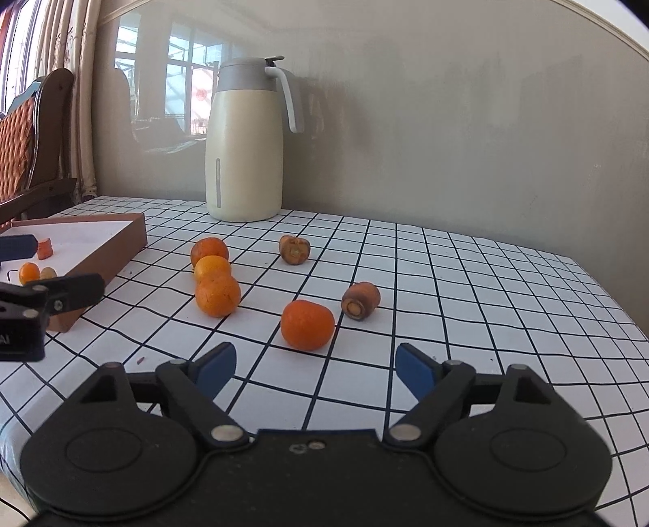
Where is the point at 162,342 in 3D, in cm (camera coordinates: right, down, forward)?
(-12.3, 5.3, 21.4)

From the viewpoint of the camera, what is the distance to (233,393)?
0.589 feet

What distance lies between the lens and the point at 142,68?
0.516m

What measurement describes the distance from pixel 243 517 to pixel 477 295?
335 mm

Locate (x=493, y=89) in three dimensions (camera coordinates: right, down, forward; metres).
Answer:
(0.310, -0.331, 0.394)

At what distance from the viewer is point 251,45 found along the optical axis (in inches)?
18.01

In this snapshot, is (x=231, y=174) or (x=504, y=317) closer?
(x=504, y=317)

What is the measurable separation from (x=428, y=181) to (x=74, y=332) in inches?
21.90

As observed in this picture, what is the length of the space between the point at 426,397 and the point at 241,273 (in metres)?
0.278

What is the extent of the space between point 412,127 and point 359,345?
415mm

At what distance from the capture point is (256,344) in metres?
0.225

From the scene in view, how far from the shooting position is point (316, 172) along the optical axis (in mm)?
543

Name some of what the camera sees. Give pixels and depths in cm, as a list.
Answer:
- checked tablecloth (467, 324): 25.9 cm
- shallow cardboard box (122, 239): 30.7 cm
- lone orange (307, 325): 20.8 cm

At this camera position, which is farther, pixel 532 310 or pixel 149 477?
pixel 532 310

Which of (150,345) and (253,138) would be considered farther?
(253,138)

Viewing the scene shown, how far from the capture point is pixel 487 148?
0.445m

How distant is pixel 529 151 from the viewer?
0.421 metres

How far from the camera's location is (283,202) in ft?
1.915
